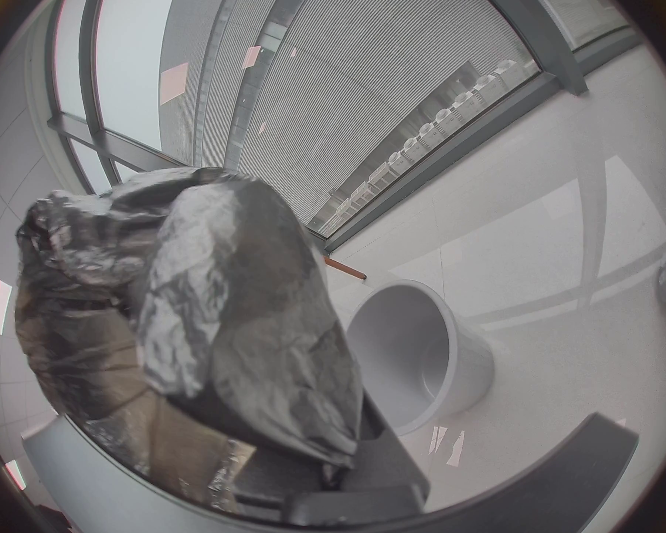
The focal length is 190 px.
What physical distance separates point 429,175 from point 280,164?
724 millimetres

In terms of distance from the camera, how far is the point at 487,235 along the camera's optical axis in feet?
1.280

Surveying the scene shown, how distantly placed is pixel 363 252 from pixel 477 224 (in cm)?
51.8

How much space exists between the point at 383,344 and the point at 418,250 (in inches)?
13.92

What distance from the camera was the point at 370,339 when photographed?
34.6 centimetres

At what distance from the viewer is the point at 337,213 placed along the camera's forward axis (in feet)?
3.496

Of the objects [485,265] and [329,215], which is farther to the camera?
[329,215]

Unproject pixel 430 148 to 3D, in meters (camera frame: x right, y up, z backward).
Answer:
(0.390, 0.466, -0.645)

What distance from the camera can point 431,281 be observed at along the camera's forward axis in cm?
49.5

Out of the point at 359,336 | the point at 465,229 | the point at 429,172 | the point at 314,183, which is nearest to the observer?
the point at 359,336

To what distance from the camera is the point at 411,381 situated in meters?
0.373

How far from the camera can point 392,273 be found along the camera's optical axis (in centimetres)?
65.1

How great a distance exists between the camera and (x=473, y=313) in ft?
1.161

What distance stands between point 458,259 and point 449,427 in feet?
1.259

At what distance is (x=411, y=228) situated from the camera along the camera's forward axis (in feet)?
2.179

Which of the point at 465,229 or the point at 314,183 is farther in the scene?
the point at 314,183

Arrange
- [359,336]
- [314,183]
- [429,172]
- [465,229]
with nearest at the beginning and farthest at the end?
[359,336]
[465,229]
[429,172]
[314,183]

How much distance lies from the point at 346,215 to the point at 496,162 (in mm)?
764

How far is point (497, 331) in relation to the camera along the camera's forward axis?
291mm

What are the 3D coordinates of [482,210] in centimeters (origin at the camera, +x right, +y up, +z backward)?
(39.9, 14.8, -42.6)

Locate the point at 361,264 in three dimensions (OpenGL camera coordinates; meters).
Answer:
(0.127, 0.008, -0.858)

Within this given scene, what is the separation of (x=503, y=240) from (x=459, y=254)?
119mm

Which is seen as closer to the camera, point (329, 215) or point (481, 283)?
point (481, 283)
